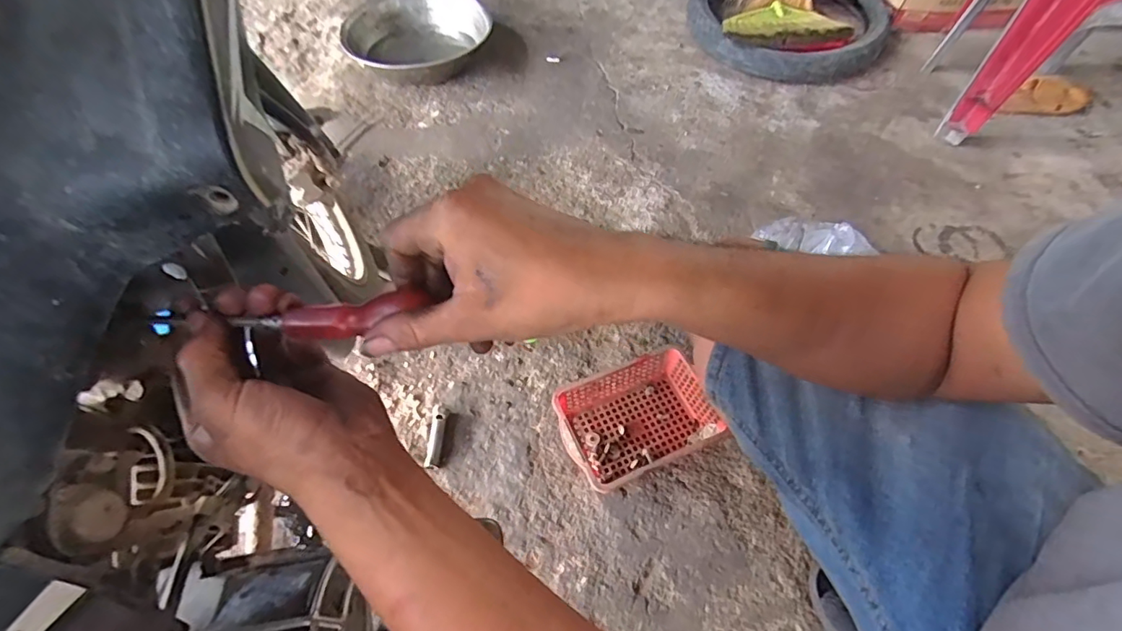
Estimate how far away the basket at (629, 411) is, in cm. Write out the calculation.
Opposite edges: (565, 449), (701, 384)
Real span ~ 22.8 cm
Span in the image = sqrt((701 - 565)**2 + (449 - 384)**2) = 151 px
Focal length ~ 500 px
Depth = focal length * real span / span in the image = 500 * 22.8 / 151 = 75.5 cm
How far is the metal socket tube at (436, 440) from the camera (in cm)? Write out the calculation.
Opposite edges: (442, 405), (431, 469)
Real span ~ 10.1 cm
Span in the image = sqrt((442 - 431)**2 + (469 - 405)**2) = 65 px
Depth = focal length * real span / span in the image = 500 * 10.1 / 65 = 77.7 cm
